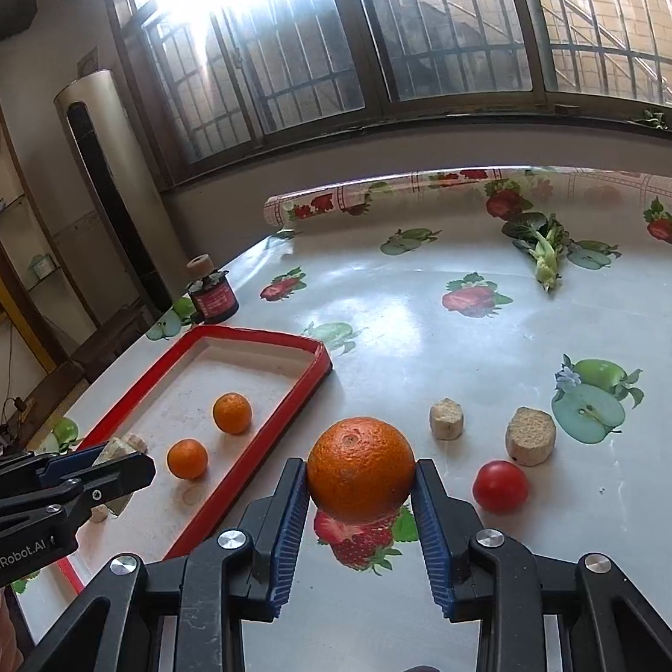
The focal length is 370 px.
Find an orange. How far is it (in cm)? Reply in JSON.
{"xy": [363, 463], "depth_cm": 10.8}
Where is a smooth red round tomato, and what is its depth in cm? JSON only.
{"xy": [499, 487], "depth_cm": 19.6}
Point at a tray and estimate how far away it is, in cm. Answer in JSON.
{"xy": [272, 367], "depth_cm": 36.7}
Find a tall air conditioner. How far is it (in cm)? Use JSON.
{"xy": [108, 155], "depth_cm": 131.1}
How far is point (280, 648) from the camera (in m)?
0.171
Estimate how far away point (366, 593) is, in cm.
18.9
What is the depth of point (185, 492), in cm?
27.4
